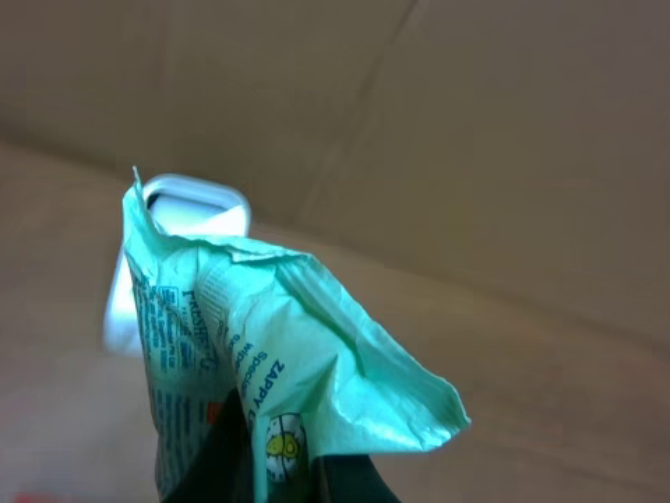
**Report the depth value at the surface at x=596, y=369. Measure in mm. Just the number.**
529

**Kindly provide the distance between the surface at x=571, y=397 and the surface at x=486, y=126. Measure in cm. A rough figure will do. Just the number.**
32

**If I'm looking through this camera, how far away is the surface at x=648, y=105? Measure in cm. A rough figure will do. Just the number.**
32

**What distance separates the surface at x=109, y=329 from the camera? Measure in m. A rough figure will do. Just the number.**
0.35

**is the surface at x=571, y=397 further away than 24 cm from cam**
yes

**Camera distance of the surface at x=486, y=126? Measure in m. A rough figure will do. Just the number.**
0.35

